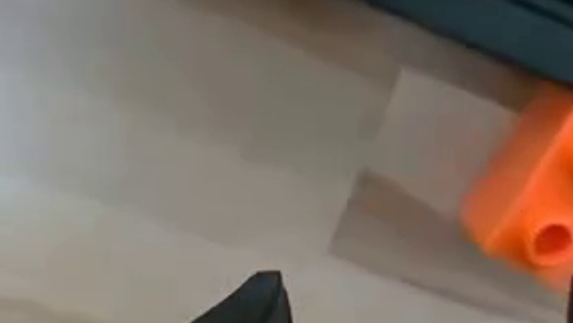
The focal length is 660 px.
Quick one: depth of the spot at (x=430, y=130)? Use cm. That's 13.0 cm.
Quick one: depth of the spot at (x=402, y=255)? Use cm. That's 13.7 cm.
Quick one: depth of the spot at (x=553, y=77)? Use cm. That's 11.6 cm.
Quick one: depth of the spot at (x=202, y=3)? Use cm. That's 12.2 cm.
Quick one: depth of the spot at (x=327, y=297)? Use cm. That's 13.9 cm.
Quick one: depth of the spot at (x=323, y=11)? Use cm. That's 12.3 cm.
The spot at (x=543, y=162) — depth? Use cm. Maybe 11.2 cm.
